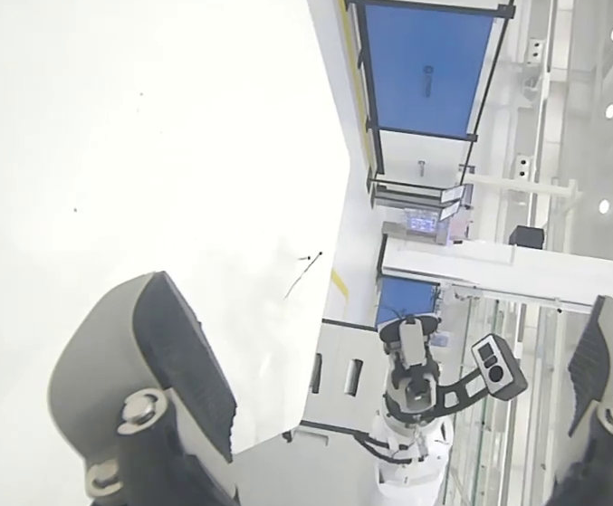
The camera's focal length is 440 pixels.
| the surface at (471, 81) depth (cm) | 281.5 |
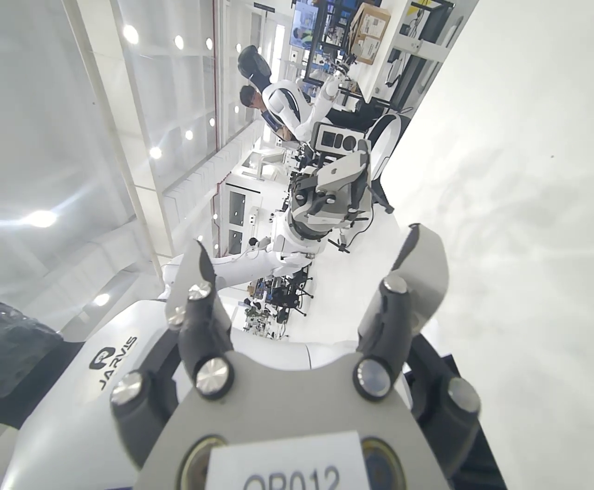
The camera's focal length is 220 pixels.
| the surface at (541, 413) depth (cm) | 15.3 |
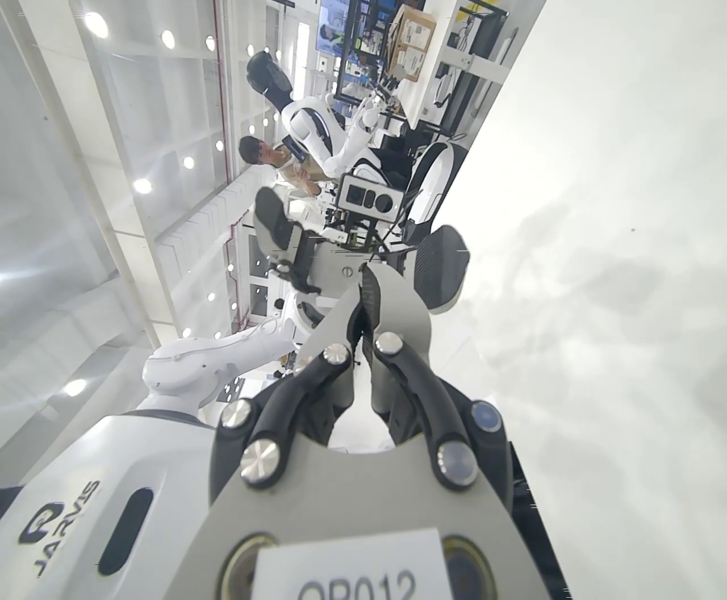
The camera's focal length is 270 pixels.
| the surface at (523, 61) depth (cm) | 35.9 |
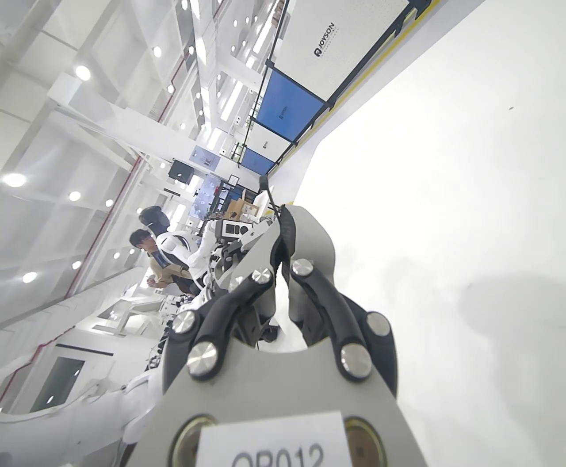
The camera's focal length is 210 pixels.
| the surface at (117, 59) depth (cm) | 393.5 |
